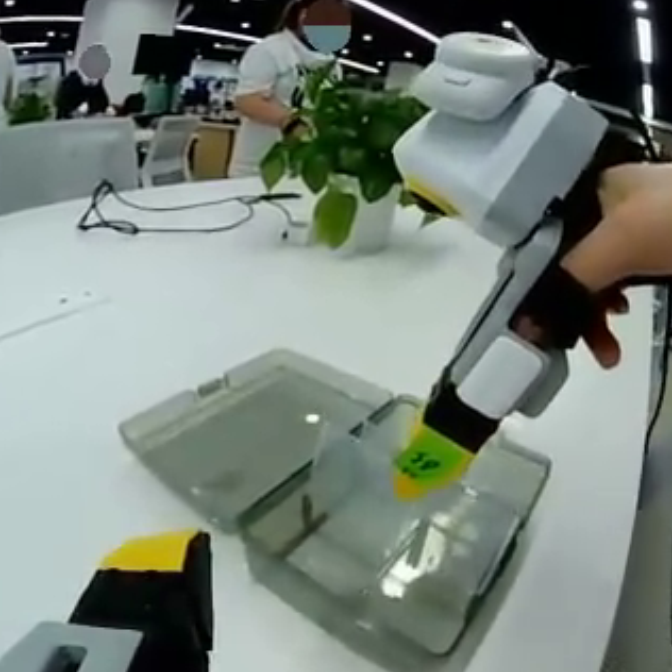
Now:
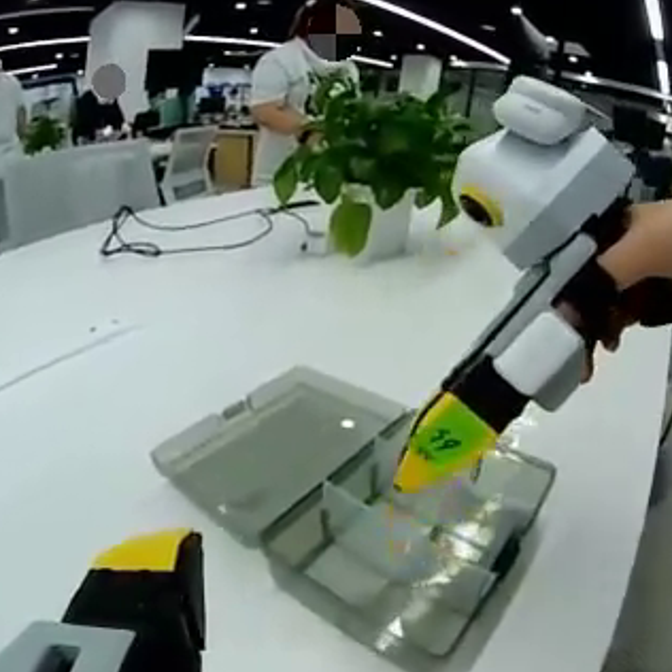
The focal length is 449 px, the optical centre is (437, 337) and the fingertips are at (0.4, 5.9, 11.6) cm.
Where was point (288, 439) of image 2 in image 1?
[267, 420]
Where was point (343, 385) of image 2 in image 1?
[326, 369]
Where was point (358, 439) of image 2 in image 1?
[344, 423]
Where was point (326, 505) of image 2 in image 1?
[308, 491]
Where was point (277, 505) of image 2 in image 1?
[255, 488]
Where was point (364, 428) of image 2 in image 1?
[349, 414]
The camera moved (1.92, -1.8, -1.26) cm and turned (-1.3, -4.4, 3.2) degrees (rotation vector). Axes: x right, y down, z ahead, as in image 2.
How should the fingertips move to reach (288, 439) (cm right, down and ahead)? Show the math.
Match in image 1: (267, 420)
Lens distortion: small
Corrected for the turn = (267, 420) rotated by (1.3, 4.4, -3.2) degrees = (310, 416)
Shift in y = 416 - 439 = -23 px
Pixels from centre = 416 - 337 = 79 px
Depth = (focal length * move down - pixels from centre * move ahead) / shift = (449 * (-1.8) - 79 * (-1.26)) / (-23) = (-808.2 - (-99.54)) / (-23) = -708.66 / (-23) = 30.8 cm
Right of the camera ~ -10.8 cm
Down from the camera ~ 7.4 cm
From the fingertips = (right, down, depth) - fingertips = (-10.8, 7.4, 30.8) - (0.4, 5.9, 11.6) = (-11.2, 1.5, 19.2) cm
Between the fingers? no
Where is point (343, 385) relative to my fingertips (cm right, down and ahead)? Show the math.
Match in image 1: (326, 369)
Lens distortion: small
Corrected for the turn = (326, 369) rotated by (1.3, 4.4, -3.2) degrees = (364, 363)
Shift in y = 363 - 385 = -22 px
Pixels from centre = 363 - 337 = 26 px
Depth = (focal length * move down - pixels from centre * move ahead) / shift = (449 * (-1.8) - 26 * (-1.26)) / (-22) = (-808.2 - (-32.76)) / (-22) = -775.44 / (-22) = 35.2 cm
Right of the camera = (x - centre x) * depth / focal length = (343 - 437) * 35.2 / 449 = -7.4 cm
Down from the camera = (y - centre y) * depth / focal length = (385 - 337) * 35.2 / 449 = 3.8 cm
From the fingertips = (right, down, depth) - fingertips = (-7.4, 3.8, 35.2) - (0.4, 5.9, 11.6) = (-7.8, -2.1, 23.6) cm
Between the fingers? no
